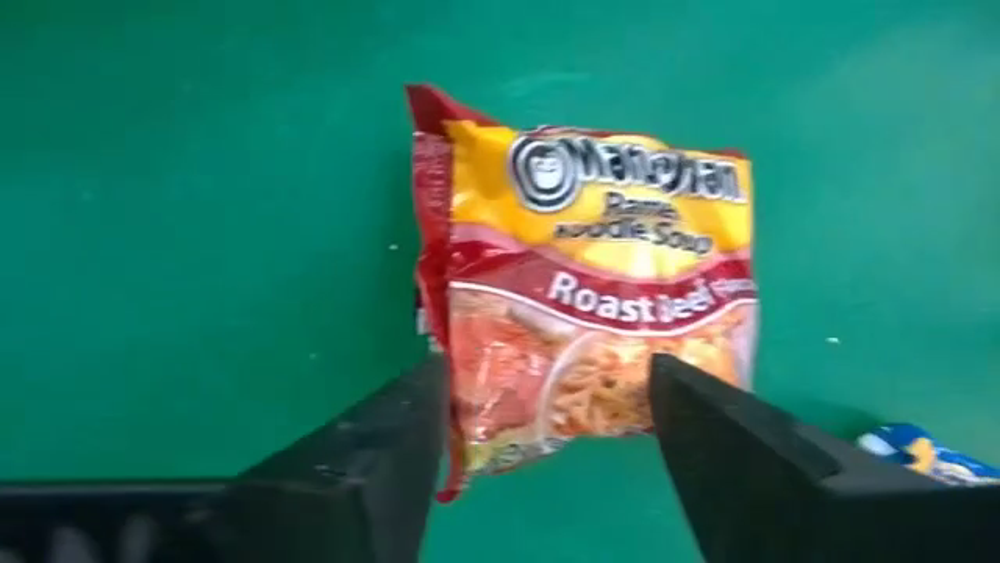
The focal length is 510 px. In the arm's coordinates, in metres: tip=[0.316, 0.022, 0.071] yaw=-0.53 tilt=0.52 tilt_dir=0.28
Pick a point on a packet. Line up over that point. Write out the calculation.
Packet: at (586, 297)
Spot straight below the gripper: (505, 360)
Offset right in the image ≈ 0.024 m
Offset up in the image ≈ 0.016 m
Image right, in the arm's axes = (cos(yaw), sin(yaw)) = (cos(-0.53), sin(-0.53)) = (0.863, -0.506)
Image up, in the arm's axes = (-sin(yaw), cos(yaw)) = (0.506, 0.863)
Move = offset right × image right + offset up × image up = 0.024 × (0.863, -0.506) + 0.016 × (0.506, 0.863) = (0.029, 0.002) m
Target = tip + move = (0.316, 0.022) + (0.029, 0.002) = (0.345, 0.024) m
Length of the move = √(0.029² + 0.002²) = 0.029 m
Lined up already (within 0.02 m)? 0.029 ≥ 0.02, so no
